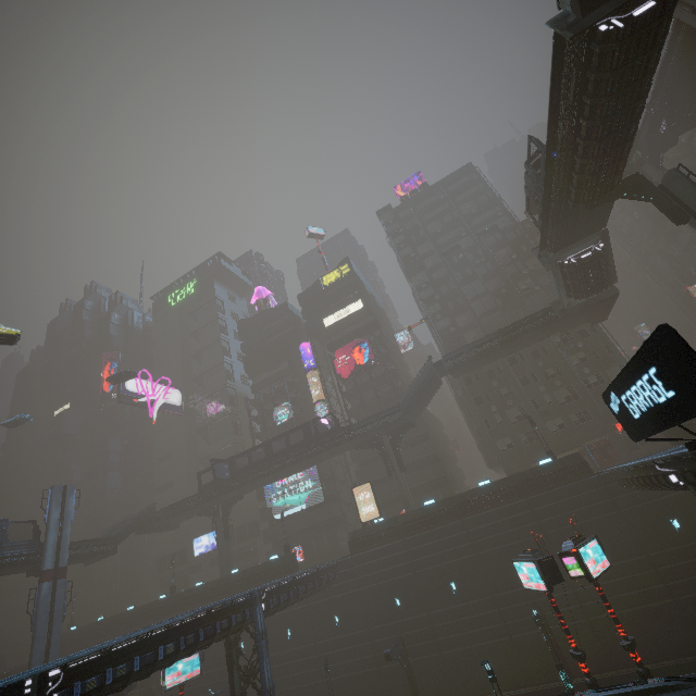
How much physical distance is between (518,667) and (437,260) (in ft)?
160

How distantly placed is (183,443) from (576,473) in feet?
223

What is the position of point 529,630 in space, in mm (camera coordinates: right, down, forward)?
(14382, 22415, 27641)

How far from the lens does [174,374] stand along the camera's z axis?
79.6 meters

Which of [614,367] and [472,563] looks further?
[614,367]

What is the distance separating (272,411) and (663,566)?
1980 inches

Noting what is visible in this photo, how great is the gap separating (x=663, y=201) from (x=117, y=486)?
93.8m

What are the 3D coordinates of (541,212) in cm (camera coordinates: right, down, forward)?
(1509, -1058, 2720)

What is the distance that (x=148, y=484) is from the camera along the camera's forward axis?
77.1 metres

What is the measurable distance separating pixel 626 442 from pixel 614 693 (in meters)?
32.2

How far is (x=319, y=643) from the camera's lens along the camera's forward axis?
33750 mm

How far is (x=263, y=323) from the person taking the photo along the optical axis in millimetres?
66812

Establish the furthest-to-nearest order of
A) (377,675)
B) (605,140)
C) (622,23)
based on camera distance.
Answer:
1. (377,675)
2. (605,140)
3. (622,23)

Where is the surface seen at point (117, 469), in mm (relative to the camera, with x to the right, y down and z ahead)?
(-49859, 26285, 75438)

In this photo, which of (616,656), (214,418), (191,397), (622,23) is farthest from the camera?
(191,397)

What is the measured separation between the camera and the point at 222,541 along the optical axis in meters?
45.9

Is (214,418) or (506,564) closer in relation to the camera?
(506,564)

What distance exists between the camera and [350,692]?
103 feet

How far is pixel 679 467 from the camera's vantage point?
16203 mm

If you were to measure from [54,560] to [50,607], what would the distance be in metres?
3.92

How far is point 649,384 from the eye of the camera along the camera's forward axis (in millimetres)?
10070

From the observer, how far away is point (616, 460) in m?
38.0

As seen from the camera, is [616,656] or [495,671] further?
[495,671]
